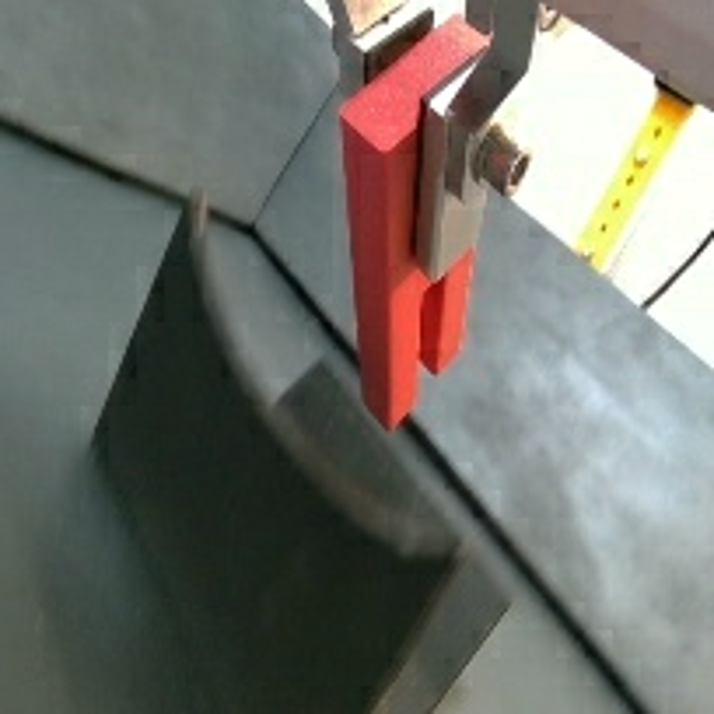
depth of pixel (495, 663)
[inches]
Roughly 9.8 in from the viewpoint.
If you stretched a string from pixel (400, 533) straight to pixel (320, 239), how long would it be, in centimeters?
Looks like 36.0 cm.
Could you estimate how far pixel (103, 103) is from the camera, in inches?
14.5 in or so.
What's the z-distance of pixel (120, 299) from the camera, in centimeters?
Close to 27.6 cm.
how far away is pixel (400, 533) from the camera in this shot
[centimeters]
I'd estimate 12.7 cm.
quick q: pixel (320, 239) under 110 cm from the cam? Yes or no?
Yes
